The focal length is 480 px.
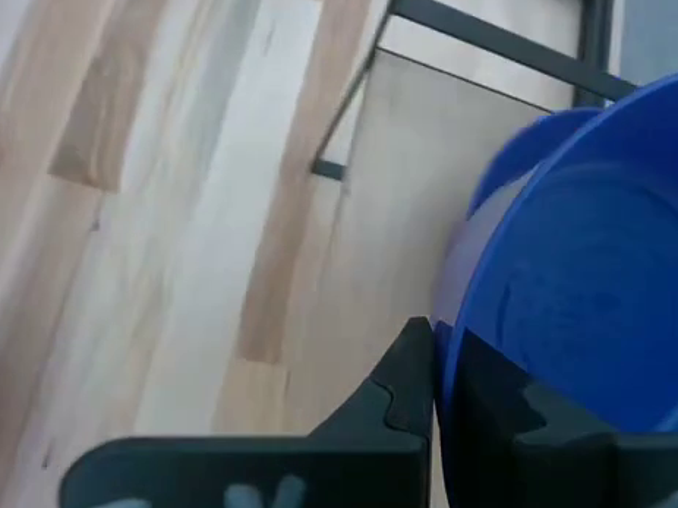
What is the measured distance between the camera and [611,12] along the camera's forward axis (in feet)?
1.330

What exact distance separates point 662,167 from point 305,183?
0.808ft

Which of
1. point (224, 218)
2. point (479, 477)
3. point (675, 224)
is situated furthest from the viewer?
point (224, 218)

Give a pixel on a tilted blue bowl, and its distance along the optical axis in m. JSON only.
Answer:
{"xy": [605, 252], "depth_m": 0.128}

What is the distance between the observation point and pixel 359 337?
177 mm

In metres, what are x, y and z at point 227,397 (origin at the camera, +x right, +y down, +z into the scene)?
(-0.068, 0.089, 0.303)

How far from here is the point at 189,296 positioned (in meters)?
0.310

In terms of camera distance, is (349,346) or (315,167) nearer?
(349,346)

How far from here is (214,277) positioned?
31.5cm

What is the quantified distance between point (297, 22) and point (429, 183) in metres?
0.229

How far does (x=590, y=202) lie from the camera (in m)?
0.125

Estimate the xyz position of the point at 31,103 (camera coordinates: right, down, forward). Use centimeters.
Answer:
(-18.8, -9.3, 31.3)

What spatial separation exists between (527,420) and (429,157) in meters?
0.150

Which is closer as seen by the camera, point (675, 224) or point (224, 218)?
point (675, 224)

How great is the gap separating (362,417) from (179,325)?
26.4 cm

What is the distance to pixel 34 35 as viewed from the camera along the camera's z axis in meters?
0.321

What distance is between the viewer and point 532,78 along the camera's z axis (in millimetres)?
395

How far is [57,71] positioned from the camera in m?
0.319
